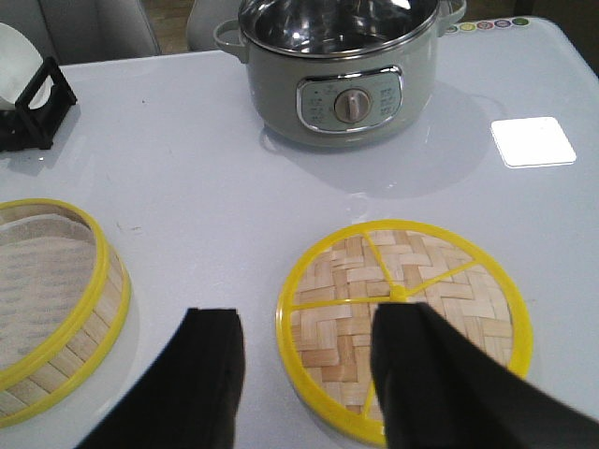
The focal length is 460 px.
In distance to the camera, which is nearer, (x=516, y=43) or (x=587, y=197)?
(x=587, y=197)

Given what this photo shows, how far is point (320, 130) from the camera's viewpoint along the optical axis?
0.535 meters

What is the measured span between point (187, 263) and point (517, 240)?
34.4cm

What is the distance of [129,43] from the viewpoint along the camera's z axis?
2.689 feet

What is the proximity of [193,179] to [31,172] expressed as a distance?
0.753 ft

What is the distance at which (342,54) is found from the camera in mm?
474

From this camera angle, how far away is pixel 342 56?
18.73 inches

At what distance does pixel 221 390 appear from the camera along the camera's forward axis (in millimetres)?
80

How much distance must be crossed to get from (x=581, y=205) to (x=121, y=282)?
0.484m

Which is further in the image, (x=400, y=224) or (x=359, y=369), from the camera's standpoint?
(x=400, y=224)

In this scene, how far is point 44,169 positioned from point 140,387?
63.5 centimetres

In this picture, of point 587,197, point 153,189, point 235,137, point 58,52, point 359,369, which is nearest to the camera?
point 359,369

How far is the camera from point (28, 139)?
65.0cm

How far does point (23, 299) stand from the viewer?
0.449 meters

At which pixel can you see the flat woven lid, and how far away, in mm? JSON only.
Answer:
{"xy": [348, 335], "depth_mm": 392}

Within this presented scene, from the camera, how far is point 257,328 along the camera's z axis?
440mm

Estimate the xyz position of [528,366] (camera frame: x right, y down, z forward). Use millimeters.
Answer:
(186, 122, 373)

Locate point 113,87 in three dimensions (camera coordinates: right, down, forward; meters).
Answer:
(-0.293, -0.202, 0.744)
